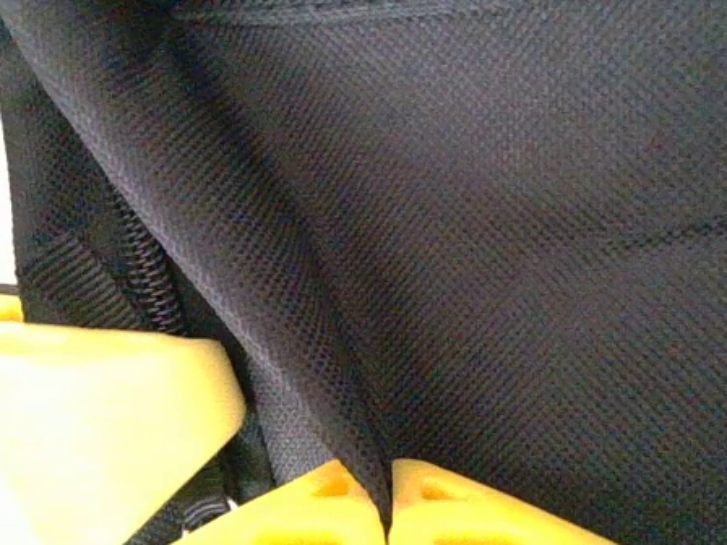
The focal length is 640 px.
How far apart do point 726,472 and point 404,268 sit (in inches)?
2.01

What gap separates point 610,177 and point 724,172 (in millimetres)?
13

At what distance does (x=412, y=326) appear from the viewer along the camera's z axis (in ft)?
0.32

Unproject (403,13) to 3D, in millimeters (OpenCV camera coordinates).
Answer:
(5, -35, 84)

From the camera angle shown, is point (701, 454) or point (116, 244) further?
point (116, 244)

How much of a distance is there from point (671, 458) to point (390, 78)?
0.06m

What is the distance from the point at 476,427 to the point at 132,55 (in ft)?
0.24

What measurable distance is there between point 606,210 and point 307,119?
0.04 m

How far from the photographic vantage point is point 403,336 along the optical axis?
97 millimetres

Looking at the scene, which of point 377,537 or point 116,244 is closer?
point 377,537

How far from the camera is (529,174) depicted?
84 mm

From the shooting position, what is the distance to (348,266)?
9.8 centimetres

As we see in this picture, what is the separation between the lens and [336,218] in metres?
0.10

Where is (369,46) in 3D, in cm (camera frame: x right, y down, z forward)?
(0.1, -3.2, 8.8)

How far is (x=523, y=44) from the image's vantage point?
0.08 meters

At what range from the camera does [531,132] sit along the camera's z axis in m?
0.08

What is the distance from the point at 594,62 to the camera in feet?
0.25

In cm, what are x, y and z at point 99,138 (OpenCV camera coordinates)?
(-3.7, -1.9, 9.0)

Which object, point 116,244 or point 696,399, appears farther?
point 116,244

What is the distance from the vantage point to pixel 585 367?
0.09 meters

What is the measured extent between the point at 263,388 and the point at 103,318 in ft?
0.10
